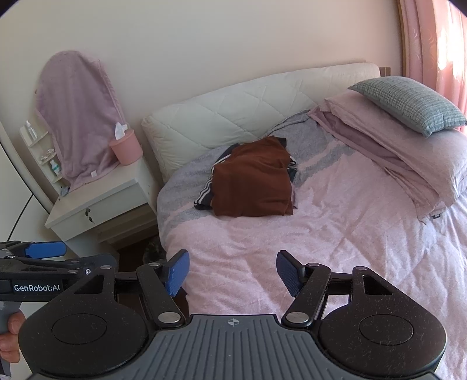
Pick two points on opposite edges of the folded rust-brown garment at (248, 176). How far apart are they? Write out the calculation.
Actual size ≈ 25.0 cm
Opposite edges: (212, 178), (288, 175)
Apparent size = √((288 − 212)² + (178 − 175)²) = 76 px
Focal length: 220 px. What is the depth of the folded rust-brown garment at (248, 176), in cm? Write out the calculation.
Depth = focal length × actual size / apparent size = 220 × 25.0 / 76 = 72.4 cm
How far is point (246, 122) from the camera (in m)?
0.983
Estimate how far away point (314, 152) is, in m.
0.819
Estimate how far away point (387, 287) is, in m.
0.062
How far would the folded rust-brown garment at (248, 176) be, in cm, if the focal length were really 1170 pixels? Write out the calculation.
Depth = focal length × actual size / apparent size = 1170 × 25.0 / 76 = 384.9 cm
